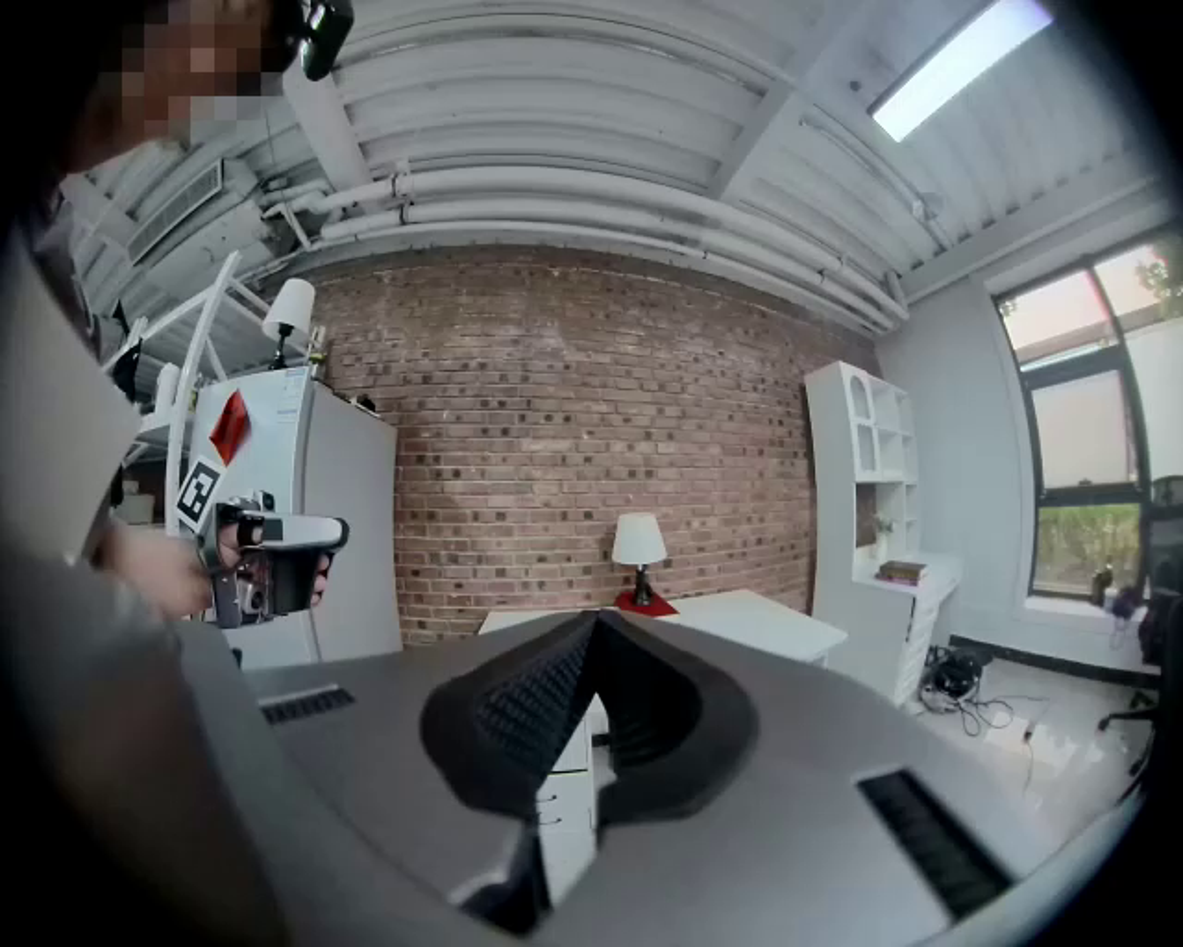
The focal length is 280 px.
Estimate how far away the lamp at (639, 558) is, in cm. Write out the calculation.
Actual size: about 17.5 cm
Edges: (612, 554), (657, 562)
Apparent size = sqrt((657 - 612)^2 + (562 - 554)^2) = 46 px
Distance = focal length * actual size / apparent size = 280 * 17.5 / 46 = 106.5 cm
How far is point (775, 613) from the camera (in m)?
0.947
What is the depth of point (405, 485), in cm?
104.1
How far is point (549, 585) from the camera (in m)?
1.123
